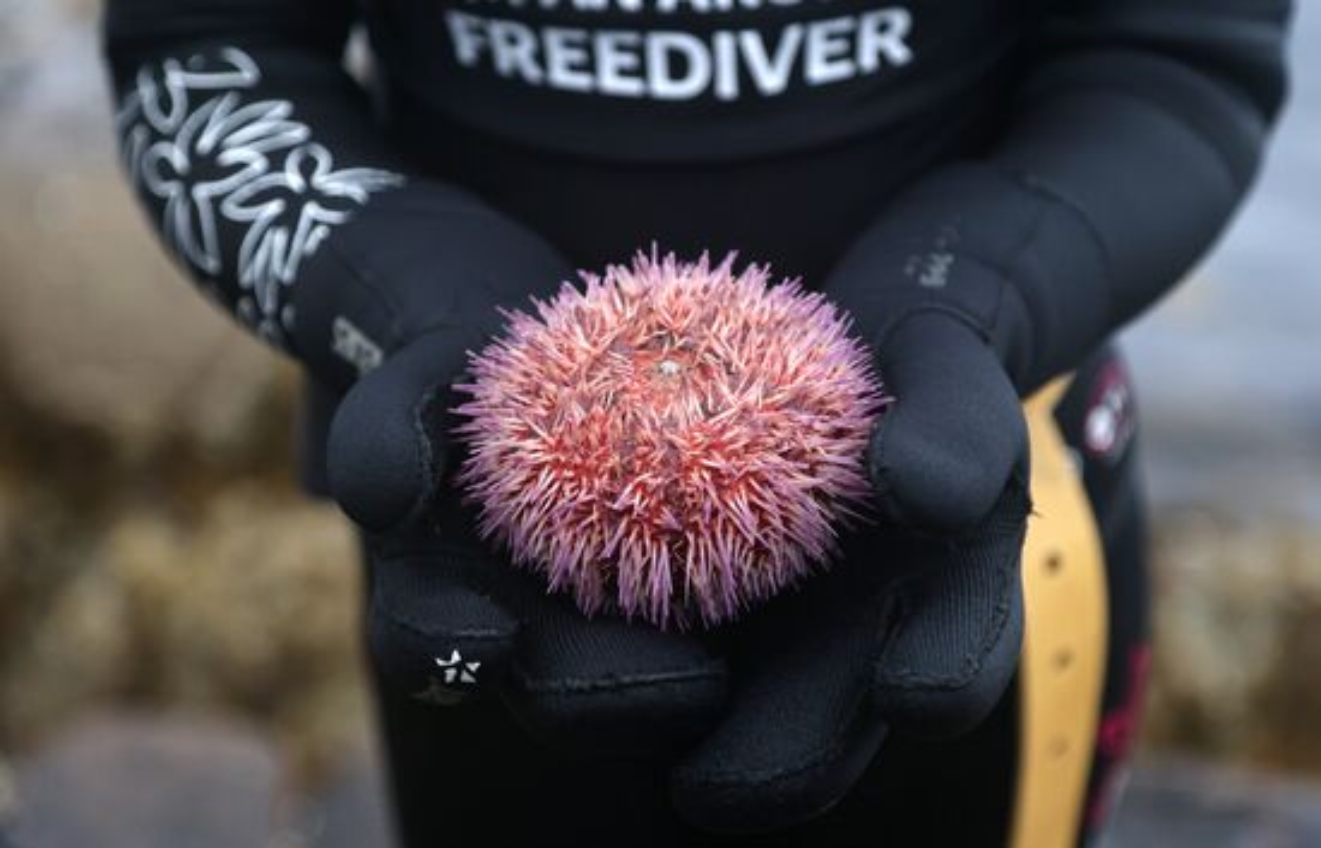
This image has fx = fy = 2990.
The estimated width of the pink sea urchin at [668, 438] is 0.113 meters.
